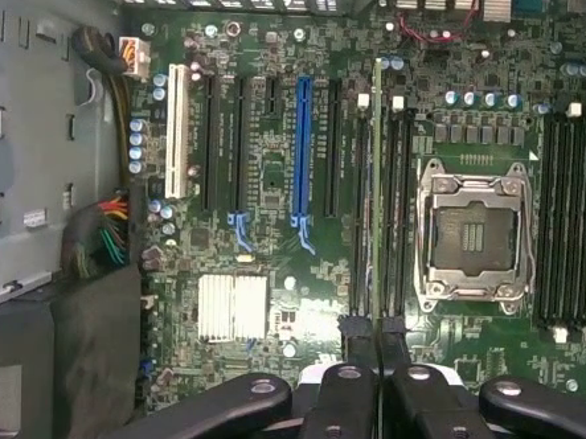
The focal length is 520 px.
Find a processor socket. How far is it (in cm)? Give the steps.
Position in the image: (474, 255)
Edges: (473, 300), (477, 176)
Span in pixels = √((477 − 473)² + (300 − 176)²) = 124 px
True span ≈ 8.3 cm
Depth = focal length × true span ÷ span in pixels = 520 × 8.3 ÷ 124 = 34.8 cm
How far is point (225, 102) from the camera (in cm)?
34.7
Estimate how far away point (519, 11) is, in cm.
34.2
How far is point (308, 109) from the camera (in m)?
0.338
